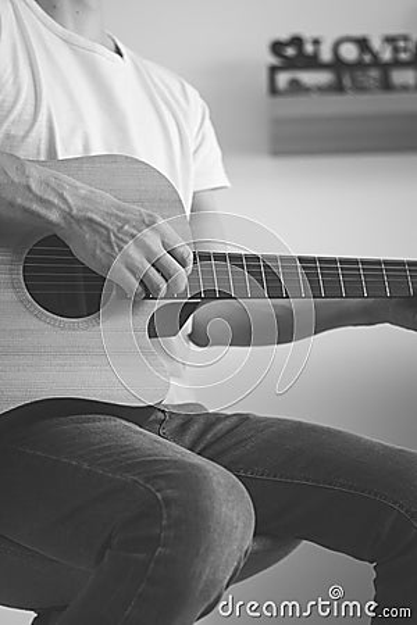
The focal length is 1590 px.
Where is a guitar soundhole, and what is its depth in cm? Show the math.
Pixel: (61, 281)
Endpoints: (31, 249), (93, 313)
Span in the image = √((93 - 31)² + (313 - 249)²) = 89 px
Physical span ≈ 10.0 cm
Distance = focal length × physical span / span in the image = 1590 × 10.0 / 89 = 178.7 cm
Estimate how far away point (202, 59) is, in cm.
257.0
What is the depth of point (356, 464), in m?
1.819
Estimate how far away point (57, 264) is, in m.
1.779
